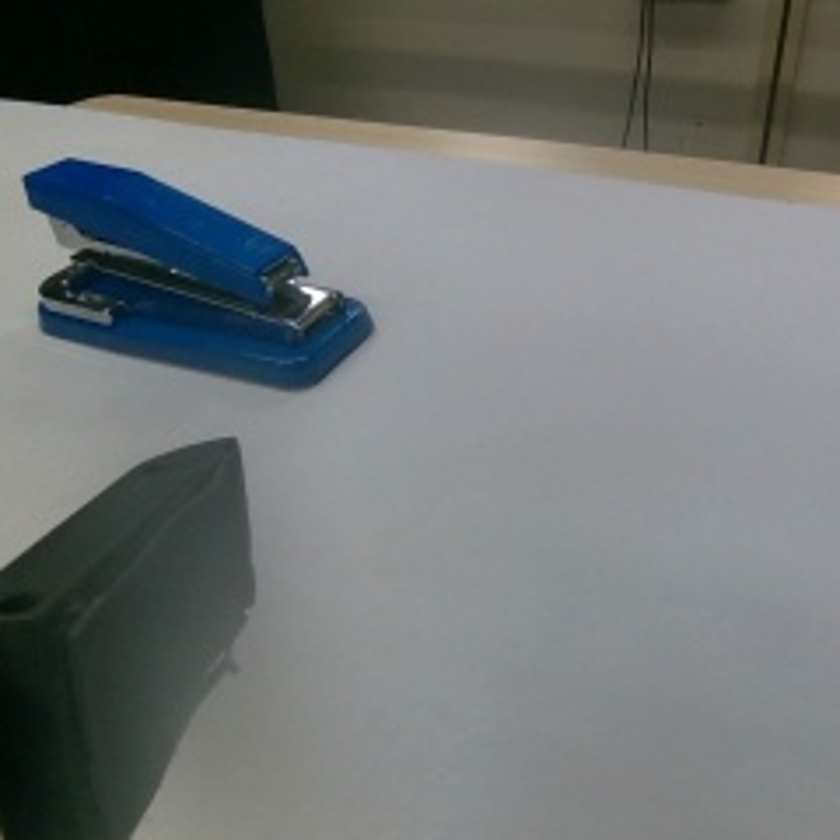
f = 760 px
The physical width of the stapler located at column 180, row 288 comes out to 56 mm.
